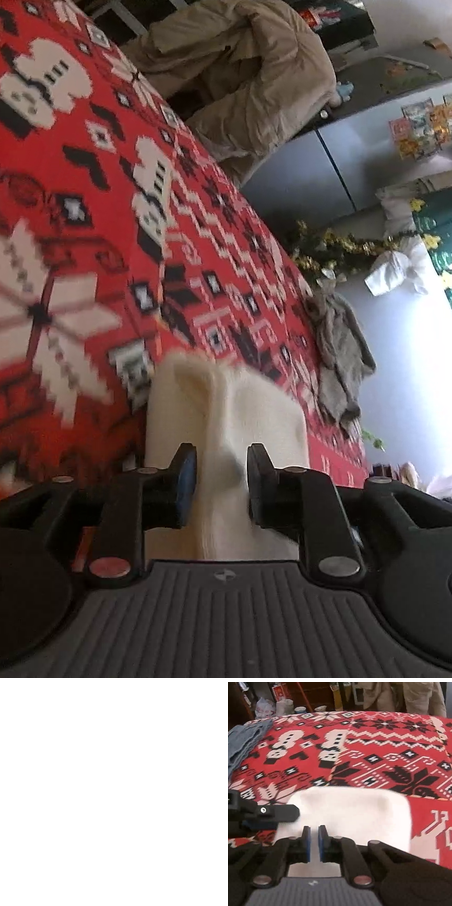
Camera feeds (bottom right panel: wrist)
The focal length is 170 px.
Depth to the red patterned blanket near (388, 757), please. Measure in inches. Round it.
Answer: Around 12 in.
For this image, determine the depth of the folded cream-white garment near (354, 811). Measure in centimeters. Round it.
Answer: Around 17 cm.
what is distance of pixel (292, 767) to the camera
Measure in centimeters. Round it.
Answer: Around 32 cm.
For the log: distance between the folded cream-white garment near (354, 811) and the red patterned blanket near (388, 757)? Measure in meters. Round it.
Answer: Around 0.18 m.
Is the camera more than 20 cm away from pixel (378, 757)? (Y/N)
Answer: Y.
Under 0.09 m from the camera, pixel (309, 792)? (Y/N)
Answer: N.
